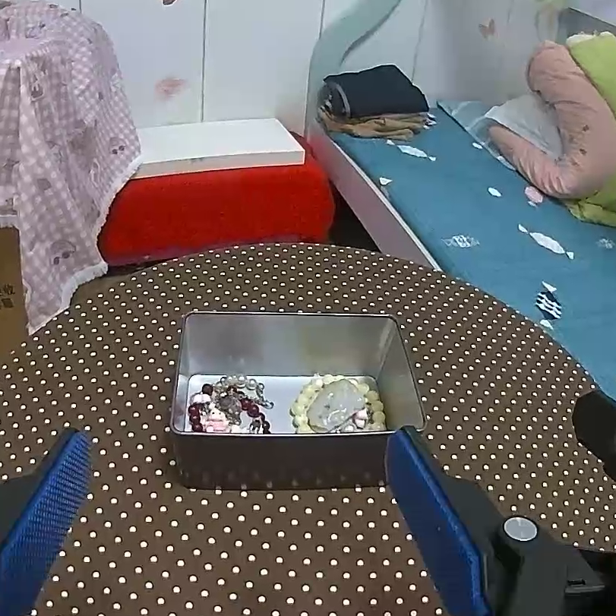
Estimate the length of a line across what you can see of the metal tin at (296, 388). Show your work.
True size ≈ 11.6 cm
Edge pixels: (295, 487), (298, 313)
Apparent size = √((298 - 295)² + (487 - 313)²) = 174 px
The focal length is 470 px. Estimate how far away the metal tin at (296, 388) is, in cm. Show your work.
Depth = focal length · true size / apparent size = 470 · 11.6 / 174 = 31.3 cm
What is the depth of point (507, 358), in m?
0.38
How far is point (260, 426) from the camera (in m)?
0.32
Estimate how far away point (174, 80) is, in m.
1.47
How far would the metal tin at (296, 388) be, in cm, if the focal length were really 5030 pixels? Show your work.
Depth = focal length · true size / apparent size = 5030 · 11.6 / 174 = 335.3 cm
